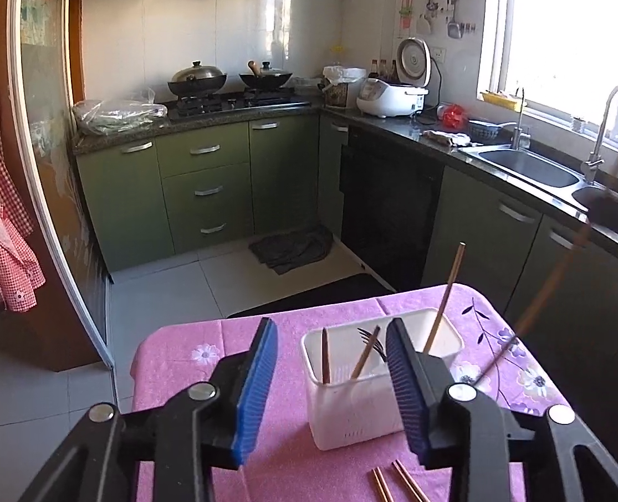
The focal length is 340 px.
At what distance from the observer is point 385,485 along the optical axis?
1.007ft

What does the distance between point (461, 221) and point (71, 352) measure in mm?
1617

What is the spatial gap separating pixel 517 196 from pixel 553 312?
1.201 ft

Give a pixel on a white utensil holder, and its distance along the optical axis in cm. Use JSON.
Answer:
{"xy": [367, 397], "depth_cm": 28.3}

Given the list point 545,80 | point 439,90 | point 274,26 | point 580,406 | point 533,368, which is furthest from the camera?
point 274,26

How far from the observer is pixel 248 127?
1.609 metres

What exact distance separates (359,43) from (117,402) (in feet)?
7.893

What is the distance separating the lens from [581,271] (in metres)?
0.701

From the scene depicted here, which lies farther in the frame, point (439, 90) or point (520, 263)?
point (439, 90)

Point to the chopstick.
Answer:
[541,299]

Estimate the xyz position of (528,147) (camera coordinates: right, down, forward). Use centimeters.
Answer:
(94.9, -45.2, 121.1)

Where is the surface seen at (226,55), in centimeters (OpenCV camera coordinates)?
(-52.8, -119.8, 181.8)

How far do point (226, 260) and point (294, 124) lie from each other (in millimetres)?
839

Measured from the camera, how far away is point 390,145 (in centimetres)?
129.8

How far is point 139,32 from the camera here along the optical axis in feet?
4.918

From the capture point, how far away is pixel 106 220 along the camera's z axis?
1.499 meters

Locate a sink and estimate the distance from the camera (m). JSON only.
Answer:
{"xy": [534, 164], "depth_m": 1.126}

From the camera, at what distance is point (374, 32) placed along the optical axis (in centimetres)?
181.2

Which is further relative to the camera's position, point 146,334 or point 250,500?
point 146,334

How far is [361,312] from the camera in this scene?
55.0 centimetres
